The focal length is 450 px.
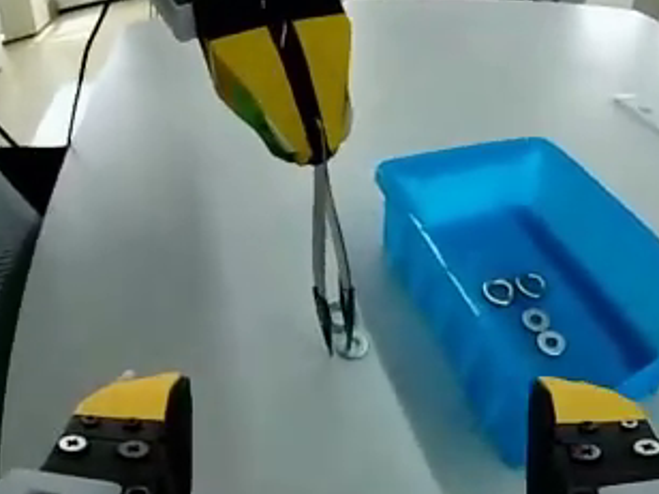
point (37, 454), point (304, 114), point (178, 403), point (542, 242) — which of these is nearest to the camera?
point (178, 403)

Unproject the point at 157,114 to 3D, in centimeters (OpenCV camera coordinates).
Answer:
(-16.3, -11.9, 39.0)

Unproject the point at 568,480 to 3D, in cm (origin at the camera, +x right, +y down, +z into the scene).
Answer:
(4.1, 4.4, 6.5)

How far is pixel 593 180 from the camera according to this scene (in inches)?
8.83

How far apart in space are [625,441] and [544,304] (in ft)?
0.548

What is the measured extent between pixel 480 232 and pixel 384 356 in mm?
107

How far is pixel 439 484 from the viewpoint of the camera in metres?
0.165

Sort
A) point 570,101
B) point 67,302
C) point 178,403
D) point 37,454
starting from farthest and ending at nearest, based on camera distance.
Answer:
1. point 570,101
2. point 67,302
3. point 37,454
4. point 178,403

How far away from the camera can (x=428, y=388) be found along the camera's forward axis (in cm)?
19.9

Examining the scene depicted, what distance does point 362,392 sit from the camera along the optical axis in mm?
198

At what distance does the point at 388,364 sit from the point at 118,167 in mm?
254

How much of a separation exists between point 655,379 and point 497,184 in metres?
0.163

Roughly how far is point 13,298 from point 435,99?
39.4cm

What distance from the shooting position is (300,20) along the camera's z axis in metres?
0.138

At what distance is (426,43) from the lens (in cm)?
53.0

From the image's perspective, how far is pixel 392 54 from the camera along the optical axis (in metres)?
0.495

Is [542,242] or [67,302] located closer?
[67,302]

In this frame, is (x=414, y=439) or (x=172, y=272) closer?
(x=414, y=439)

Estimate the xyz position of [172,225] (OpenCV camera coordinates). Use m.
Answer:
(-0.101, -0.012, 0.280)

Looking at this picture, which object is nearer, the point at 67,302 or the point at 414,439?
the point at 414,439

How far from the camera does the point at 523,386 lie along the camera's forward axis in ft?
0.476

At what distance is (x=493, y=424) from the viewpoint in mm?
172

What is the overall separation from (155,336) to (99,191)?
0.482 ft
